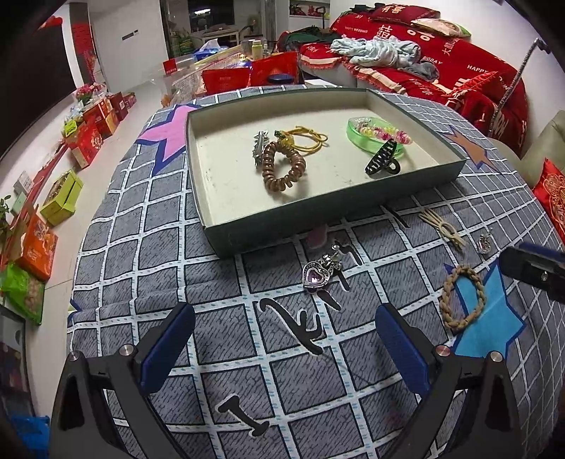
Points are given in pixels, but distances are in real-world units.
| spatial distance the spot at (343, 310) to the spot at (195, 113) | 279mm |
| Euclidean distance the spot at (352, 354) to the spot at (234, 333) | 73mm |
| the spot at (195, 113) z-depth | 231mm |
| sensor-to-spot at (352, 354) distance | 114mm |
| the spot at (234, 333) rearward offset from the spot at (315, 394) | 21mm |
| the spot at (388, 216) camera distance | 173mm |
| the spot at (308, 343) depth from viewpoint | 119mm |
